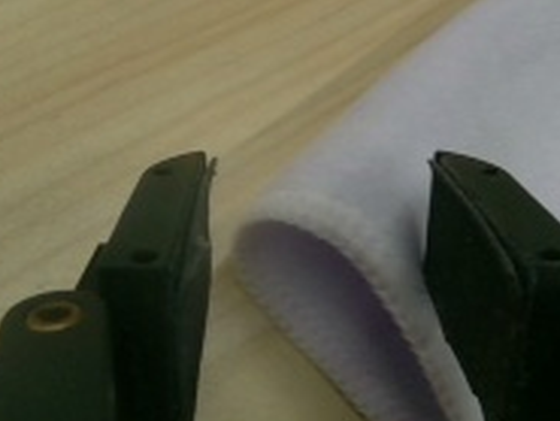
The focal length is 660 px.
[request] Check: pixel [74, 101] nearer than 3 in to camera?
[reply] no
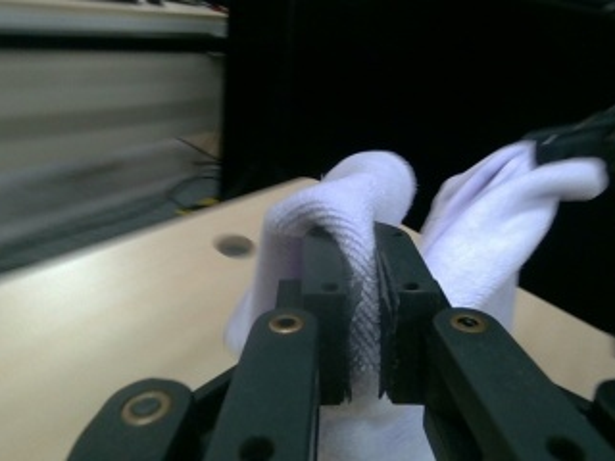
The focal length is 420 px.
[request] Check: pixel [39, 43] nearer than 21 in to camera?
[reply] no
